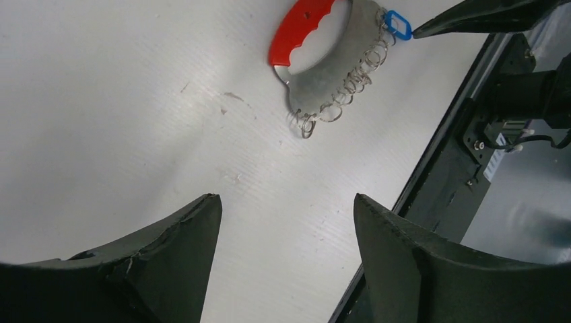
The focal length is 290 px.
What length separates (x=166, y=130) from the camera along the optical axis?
0.235 meters

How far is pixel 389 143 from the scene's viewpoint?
34.2 cm

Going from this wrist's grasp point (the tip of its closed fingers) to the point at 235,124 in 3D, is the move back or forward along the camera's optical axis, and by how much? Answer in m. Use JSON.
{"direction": "forward", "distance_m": 0.110}

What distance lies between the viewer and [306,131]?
0.291 metres

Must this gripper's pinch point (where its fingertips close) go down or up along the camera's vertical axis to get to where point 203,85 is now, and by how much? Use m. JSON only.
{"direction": "up", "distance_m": 0.084}

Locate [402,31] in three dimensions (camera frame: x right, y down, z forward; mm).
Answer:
(128, -149, 328)

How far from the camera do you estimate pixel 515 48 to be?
0.422 metres

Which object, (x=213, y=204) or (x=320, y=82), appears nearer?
(x=213, y=204)

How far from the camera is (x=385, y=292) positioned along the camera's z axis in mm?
99

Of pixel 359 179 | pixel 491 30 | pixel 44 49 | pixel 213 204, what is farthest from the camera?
pixel 359 179

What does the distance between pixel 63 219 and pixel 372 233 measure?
0.222 m

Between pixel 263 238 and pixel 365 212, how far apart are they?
178 mm

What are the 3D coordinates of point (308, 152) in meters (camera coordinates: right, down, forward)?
(0.019, -0.012, 0.295)

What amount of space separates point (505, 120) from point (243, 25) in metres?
0.399

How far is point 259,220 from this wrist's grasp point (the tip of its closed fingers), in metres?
0.139

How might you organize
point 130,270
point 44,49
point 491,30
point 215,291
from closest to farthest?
point 130,270 → point 44,49 → point 491,30 → point 215,291

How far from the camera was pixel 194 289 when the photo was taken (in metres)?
0.109

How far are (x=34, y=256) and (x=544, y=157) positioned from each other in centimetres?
71.4

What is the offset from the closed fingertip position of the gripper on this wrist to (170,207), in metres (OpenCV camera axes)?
(-0.098, 0.018, 0.095)

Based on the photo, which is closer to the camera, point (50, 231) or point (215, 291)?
point (50, 231)

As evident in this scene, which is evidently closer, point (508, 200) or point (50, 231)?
point (50, 231)

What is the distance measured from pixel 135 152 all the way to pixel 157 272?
0.175 metres

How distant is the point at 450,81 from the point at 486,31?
0.539ft

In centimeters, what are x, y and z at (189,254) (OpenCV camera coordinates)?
(-3.5, 3.2, 10.3)

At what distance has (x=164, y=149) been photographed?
0.775 feet

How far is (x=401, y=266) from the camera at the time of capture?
8.5 cm

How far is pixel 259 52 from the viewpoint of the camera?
261mm
